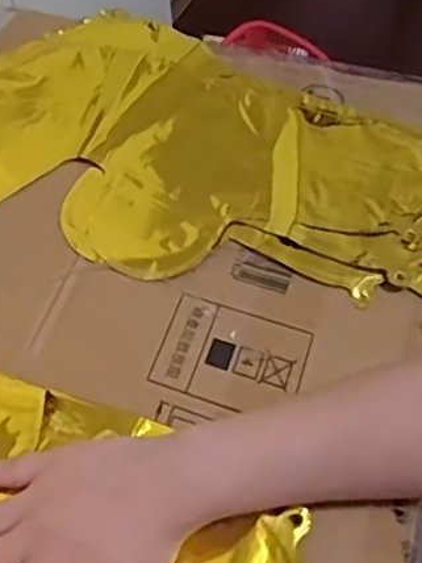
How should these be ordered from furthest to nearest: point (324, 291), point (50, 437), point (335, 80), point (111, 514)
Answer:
point (335, 80)
point (324, 291)
point (50, 437)
point (111, 514)

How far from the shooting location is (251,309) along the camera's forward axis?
0.498 meters

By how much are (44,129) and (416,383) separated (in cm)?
34.8

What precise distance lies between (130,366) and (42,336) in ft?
0.202

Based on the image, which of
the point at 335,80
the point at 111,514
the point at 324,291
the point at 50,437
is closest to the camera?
the point at 111,514

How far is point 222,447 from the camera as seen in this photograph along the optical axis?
0.409 meters

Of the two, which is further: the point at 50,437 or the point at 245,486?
the point at 50,437

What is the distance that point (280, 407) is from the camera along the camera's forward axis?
0.417 metres

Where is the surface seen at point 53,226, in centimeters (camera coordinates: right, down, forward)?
(-11.5, -4.0, 53.1)

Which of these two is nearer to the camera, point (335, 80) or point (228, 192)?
point (228, 192)

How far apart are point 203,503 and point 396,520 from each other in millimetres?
112

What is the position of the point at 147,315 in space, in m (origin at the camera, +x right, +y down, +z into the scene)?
(-0.042, 0.021, 0.495)

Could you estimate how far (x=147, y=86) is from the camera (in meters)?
0.604

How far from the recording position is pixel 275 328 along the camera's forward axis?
49.2 centimetres

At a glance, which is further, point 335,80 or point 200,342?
point 335,80

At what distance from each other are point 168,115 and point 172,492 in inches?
12.19

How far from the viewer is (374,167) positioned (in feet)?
1.800

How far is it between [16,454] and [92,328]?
8.9 cm

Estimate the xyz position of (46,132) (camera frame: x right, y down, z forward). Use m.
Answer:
(-0.134, -0.121, 0.583)

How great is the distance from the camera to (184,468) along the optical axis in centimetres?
40.4

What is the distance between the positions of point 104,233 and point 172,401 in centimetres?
13.2

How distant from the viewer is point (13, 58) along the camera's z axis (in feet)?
2.037

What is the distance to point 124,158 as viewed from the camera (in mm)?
570
